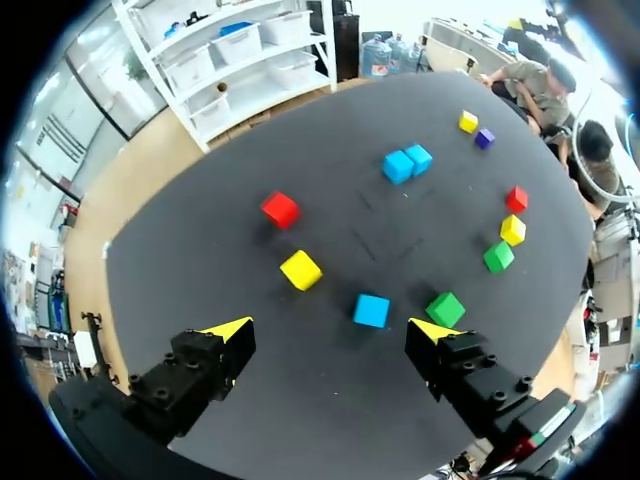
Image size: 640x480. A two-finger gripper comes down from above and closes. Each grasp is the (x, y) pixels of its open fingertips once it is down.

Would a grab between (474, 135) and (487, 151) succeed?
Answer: Yes

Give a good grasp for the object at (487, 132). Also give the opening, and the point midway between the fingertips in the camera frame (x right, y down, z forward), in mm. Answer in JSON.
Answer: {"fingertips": [[474, 133], [491, 152]], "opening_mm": 54, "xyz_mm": [302, -201, 298]}

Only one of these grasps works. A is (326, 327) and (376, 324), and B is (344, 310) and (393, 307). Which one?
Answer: B

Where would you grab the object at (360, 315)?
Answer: [[345, 306], [391, 315]]

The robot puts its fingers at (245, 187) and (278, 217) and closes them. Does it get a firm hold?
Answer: No

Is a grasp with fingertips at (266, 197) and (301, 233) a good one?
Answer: Yes

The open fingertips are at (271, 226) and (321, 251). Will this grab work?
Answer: No

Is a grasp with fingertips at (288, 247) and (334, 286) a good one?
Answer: Yes

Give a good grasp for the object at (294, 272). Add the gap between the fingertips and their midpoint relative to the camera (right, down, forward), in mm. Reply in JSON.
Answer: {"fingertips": [[287, 287], [320, 257]], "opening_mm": 52, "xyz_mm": [-30, 33, 242]}

